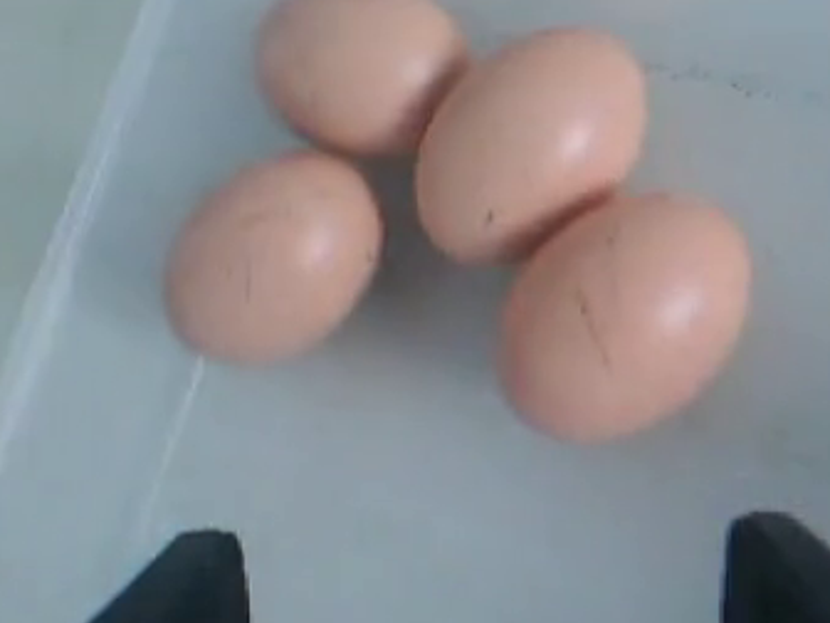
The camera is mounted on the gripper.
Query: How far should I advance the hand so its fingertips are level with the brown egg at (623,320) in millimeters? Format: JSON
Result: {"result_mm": 110}
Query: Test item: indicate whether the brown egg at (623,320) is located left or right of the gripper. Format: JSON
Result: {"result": "right"}
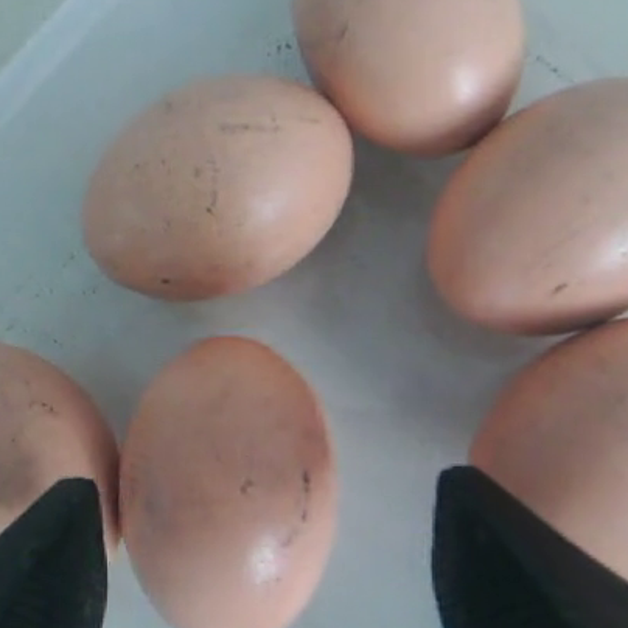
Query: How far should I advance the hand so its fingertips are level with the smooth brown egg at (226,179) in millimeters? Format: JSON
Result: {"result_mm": 38}
